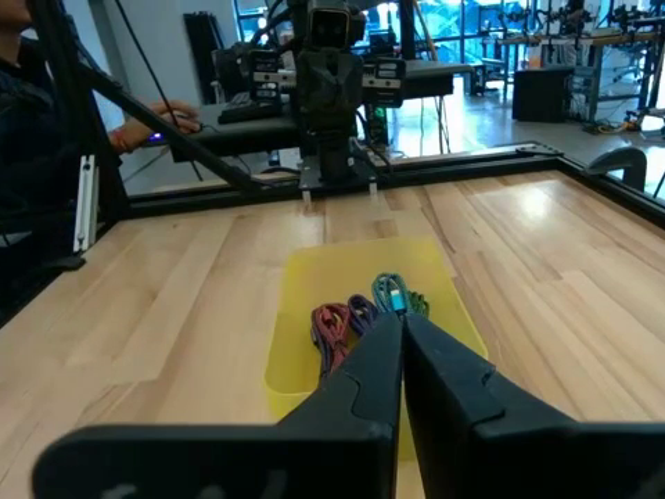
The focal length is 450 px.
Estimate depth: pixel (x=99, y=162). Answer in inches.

I'd estimate 28 in.

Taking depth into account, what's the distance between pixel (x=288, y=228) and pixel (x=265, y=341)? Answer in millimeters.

They're about 260 mm apart.

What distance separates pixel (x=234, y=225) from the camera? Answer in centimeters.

Roughly 66 cm from the viewpoint.

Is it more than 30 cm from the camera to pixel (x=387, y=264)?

Yes.

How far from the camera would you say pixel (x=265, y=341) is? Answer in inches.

Pixel (x=265, y=341) sits about 15 in away.

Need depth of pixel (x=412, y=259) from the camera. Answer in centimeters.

That's 40 cm.

